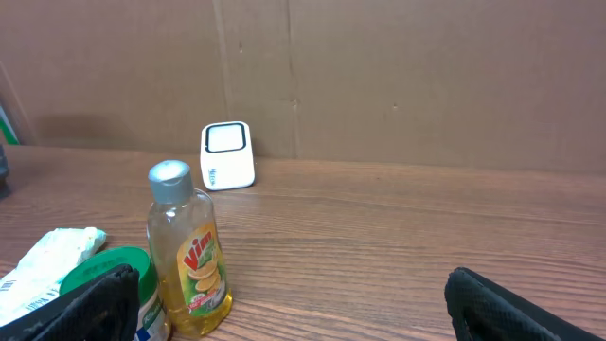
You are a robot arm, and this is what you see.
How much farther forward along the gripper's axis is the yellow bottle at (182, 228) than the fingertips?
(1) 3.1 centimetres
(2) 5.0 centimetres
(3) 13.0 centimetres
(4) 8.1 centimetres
3
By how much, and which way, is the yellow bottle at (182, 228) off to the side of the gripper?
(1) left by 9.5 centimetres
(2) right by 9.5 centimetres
1
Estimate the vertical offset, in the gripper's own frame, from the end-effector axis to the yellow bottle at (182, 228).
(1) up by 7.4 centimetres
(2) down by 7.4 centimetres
2
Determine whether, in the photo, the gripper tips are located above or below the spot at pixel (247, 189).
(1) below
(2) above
1
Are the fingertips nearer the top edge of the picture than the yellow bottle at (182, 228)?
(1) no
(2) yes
1
